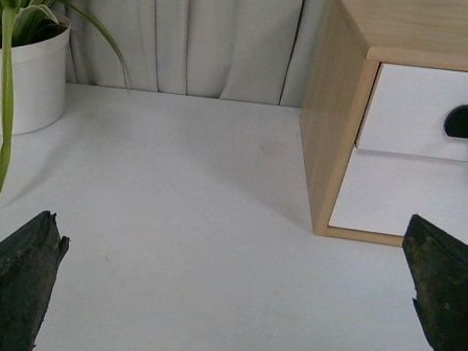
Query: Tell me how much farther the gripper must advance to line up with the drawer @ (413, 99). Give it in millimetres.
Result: 232 mm
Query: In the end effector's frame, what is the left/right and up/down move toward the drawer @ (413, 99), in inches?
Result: right 6.8 in, then down 2.5 in
